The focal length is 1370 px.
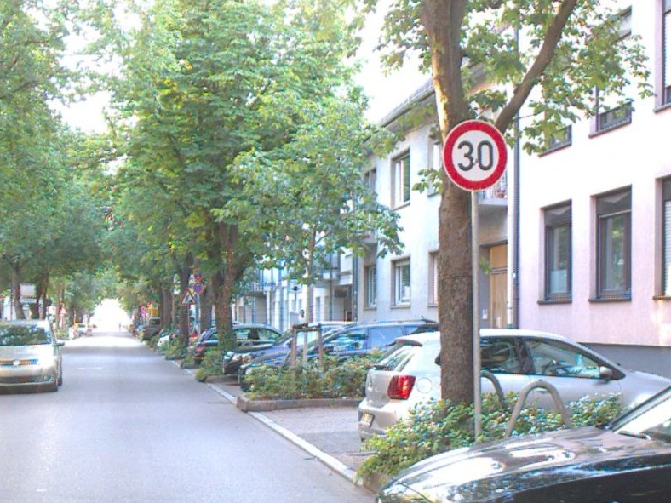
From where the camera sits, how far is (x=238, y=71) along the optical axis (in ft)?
114

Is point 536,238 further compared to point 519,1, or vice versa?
point 536,238

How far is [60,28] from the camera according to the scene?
3008cm

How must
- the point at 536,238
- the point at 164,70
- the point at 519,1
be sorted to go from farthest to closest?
the point at 164,70 → the point at 536,238 → the point at 519,1

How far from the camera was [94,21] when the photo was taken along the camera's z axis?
31.1 meters

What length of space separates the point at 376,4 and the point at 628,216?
12417 mm

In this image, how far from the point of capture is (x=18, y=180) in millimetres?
41502

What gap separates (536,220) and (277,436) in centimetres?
1200

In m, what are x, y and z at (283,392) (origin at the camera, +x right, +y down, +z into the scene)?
(-0.98, 2.58, 26.31)

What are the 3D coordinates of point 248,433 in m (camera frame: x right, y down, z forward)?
(-1.28, 2.55, 20.04)

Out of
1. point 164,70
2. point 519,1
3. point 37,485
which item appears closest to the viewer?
point 37,485

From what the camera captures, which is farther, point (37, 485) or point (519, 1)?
point (519, 1)

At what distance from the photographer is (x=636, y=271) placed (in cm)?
2438

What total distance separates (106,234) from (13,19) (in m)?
46.3

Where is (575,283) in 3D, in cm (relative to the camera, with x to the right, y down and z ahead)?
(478, 63, 2768)

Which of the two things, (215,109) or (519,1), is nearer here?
(519,1)

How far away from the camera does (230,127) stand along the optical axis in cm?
3898

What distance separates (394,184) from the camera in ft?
151

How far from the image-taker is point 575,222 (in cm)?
2752

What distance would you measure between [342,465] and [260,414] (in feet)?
28.7

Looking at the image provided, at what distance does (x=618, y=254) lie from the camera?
26.7 m

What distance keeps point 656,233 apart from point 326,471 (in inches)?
412

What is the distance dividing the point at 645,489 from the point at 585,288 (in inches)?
812
